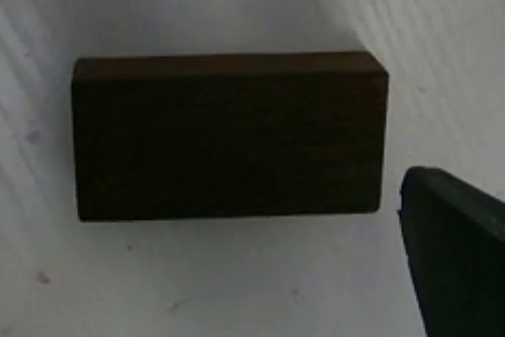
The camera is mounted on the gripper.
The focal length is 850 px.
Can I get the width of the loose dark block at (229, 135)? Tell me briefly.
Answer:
Around 3.2 cm, I'd say.
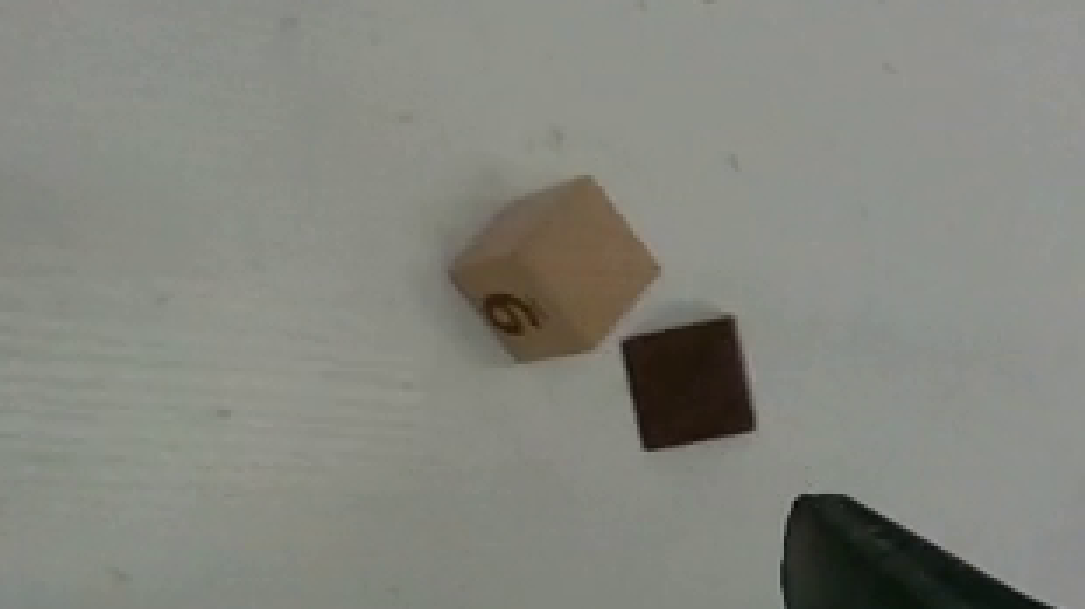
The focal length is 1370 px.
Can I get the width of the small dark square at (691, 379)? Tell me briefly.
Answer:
Around 3.2 cm, I'd say.
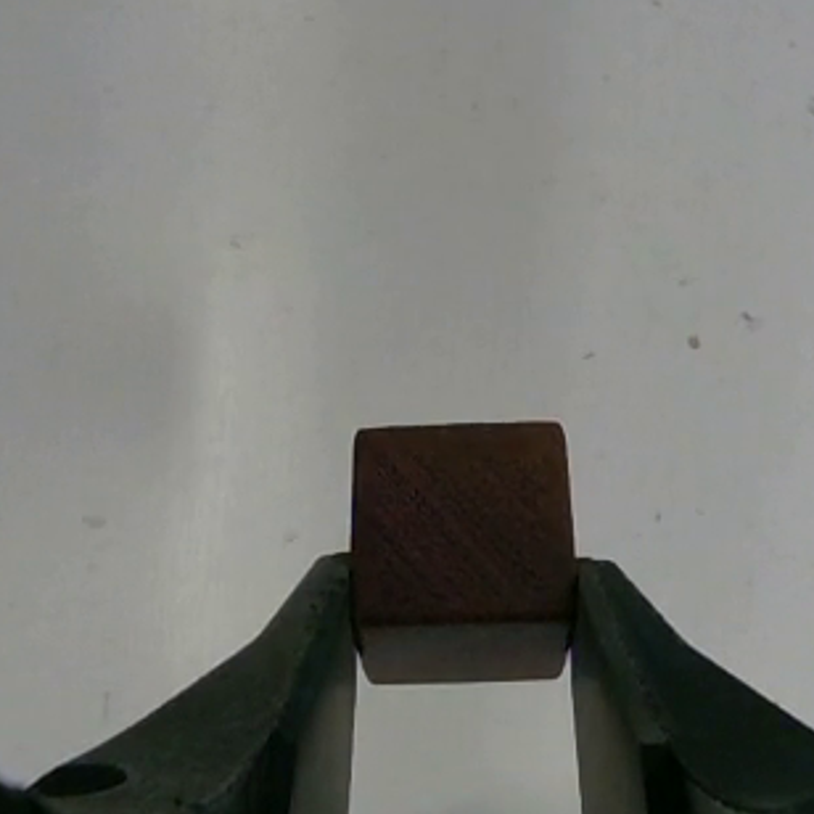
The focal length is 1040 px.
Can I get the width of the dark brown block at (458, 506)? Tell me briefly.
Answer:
Around 3.0 cm, I'd say.
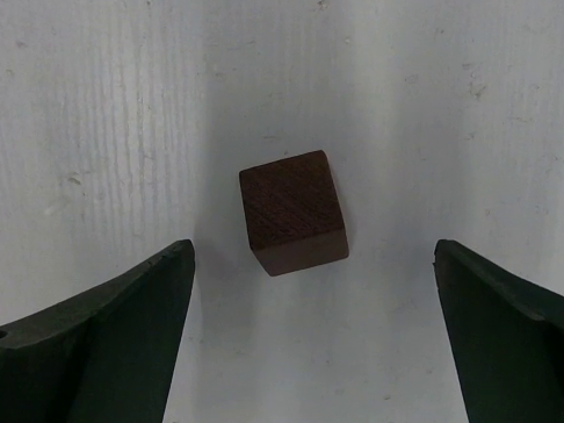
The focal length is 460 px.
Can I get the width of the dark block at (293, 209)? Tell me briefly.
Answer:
Around 2.9 cm, I'd say.
